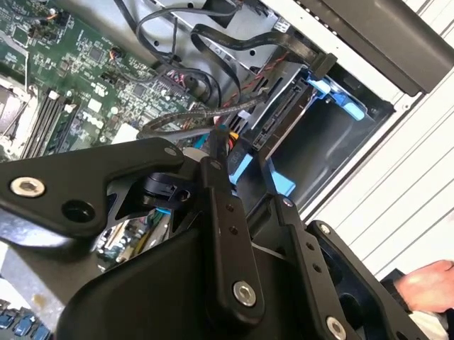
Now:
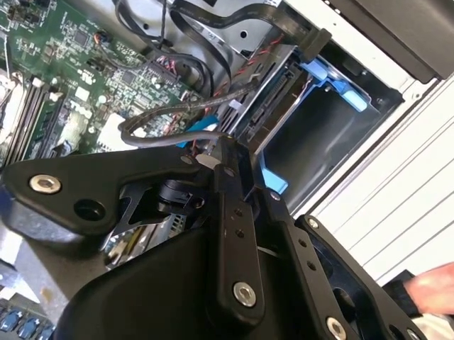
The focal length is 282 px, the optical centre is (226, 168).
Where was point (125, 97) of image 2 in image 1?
[135, 108]
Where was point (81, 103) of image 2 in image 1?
[94, 114]
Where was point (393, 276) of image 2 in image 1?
[386, 274]
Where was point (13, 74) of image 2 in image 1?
[29, 87]
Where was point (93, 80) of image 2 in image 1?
[105, 92]
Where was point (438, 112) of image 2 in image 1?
[421, 120]
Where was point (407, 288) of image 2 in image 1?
[397, 287]
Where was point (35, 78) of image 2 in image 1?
[52, 91]
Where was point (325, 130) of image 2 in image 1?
[325, 137]
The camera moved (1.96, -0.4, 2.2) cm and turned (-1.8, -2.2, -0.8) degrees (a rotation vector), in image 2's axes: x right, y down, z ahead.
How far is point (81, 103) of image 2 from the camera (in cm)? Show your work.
Same point in image 1: (94, 114)
Lens distortion: small
With the camera's turn undone = (94, 114) rotated by (1.8, 2.2, 0.8) degrees = (107, 104)
Disparity in x = 107 - 81 = 26 px
Pixels from centre = 107 - 226 = -119 px
Depth = (focal length * move right - pixels from centre * move ahead) / disparity = (282 * 1.96 - (-119) * 2.2) / 26 = (552.72 - (-261.8)) / 26 = 814.52 / 26 = 31.3 cm
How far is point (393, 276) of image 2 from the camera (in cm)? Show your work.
Same point in image 1: (386, 274)
Lens distortion: small
With the camera's turn undone = (386, 274) rotated by (1.8, 2.2, 0.8) degrees = (397, 269)
Disparity in y = 269 - 276 = -7 px, too small to triangulate
Estimated depth ~ 42.5 cm
